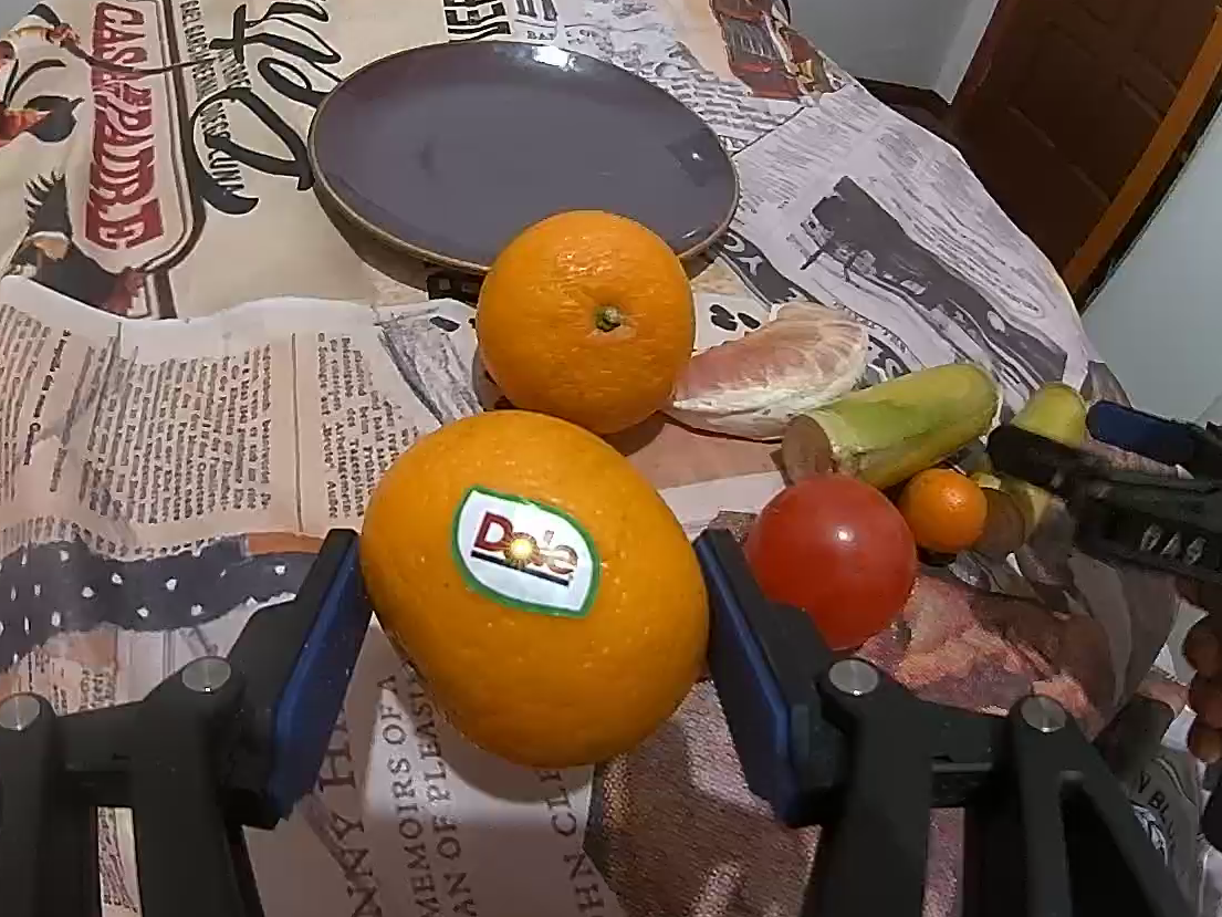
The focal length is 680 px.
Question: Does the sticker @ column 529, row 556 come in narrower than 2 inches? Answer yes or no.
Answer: yes

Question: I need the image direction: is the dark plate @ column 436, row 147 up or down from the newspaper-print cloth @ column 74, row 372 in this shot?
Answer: up

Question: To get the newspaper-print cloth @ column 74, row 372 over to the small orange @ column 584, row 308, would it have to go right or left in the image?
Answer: right

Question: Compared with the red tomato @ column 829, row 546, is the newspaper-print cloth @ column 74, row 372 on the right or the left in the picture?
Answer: left

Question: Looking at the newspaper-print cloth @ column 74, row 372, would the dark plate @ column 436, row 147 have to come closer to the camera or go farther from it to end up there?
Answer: closer

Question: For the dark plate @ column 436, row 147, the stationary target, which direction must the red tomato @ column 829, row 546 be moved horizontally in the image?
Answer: left

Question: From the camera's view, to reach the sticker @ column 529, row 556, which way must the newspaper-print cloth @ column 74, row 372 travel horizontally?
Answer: right

